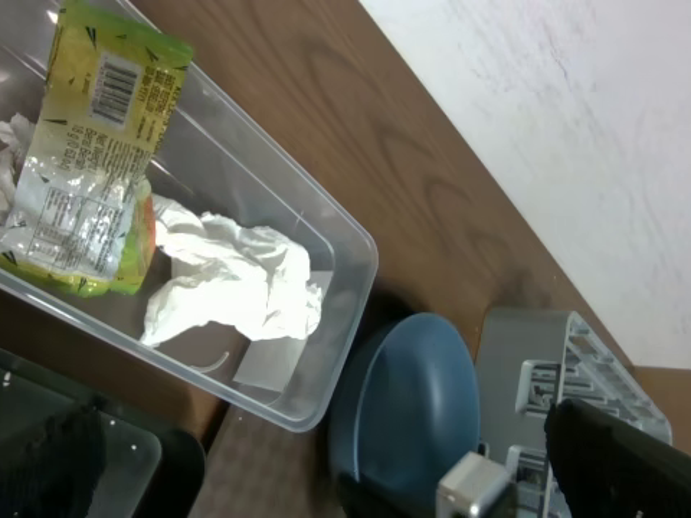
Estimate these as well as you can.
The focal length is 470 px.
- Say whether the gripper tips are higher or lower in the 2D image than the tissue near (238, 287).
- Lower
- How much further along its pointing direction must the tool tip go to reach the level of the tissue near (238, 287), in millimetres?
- 178 mm
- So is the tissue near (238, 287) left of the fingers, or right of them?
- Left
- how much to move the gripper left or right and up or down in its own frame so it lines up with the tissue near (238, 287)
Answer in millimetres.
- 51 mm to the left, then 68 mm down
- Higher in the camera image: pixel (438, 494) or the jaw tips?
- The jaw tips
